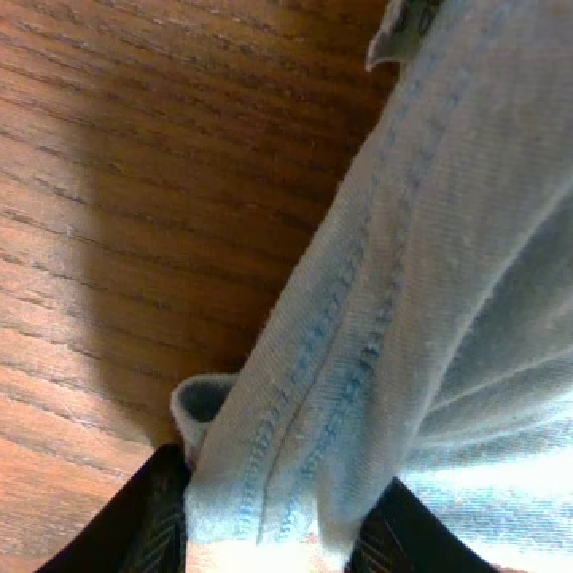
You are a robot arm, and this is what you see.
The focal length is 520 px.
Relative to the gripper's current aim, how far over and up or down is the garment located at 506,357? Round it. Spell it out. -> Right by four centimetres, then up by three centimetres.
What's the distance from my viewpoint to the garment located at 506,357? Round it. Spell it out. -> Eight centimetres.
